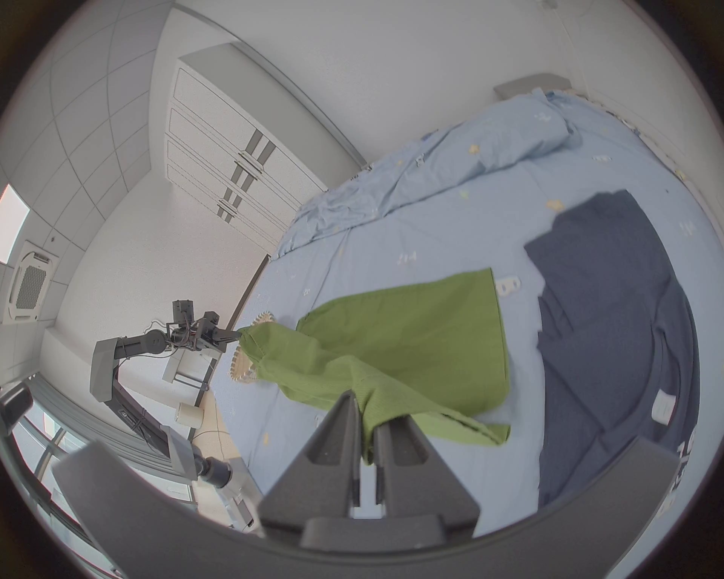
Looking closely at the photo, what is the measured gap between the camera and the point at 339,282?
1.924 ft

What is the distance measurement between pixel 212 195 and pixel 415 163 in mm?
2166

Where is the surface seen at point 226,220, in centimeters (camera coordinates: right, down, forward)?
(-165.1, -85.9, 204.1)

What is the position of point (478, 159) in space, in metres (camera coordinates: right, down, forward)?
(0.304, -0.338, 0.399)

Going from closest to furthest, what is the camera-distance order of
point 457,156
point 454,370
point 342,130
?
point 454,370
point 457,156
point 342,130

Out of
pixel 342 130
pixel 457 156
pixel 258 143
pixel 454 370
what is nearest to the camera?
pixel 454 370

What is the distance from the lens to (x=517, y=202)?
0.313 m

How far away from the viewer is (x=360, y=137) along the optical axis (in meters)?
1.335

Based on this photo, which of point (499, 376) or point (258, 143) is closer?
point (499, 376)

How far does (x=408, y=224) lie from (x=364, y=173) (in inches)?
26.54

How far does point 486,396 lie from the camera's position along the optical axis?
0.658ft

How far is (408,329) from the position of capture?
0.340 meters

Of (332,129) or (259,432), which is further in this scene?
(332,129)

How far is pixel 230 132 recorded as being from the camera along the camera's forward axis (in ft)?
3.196

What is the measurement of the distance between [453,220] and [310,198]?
130.5cm

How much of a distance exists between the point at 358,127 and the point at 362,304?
153.5cm

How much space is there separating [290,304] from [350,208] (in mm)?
442

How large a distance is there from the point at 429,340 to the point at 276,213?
1841 millimetres

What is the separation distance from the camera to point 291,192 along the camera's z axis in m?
1.413

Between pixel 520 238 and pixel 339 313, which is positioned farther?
pixel 339 313

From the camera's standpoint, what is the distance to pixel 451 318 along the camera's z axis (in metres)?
0.298

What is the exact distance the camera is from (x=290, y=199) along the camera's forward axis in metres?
1.474

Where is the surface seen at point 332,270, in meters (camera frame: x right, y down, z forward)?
(-0.094, -0.069, 0.651)
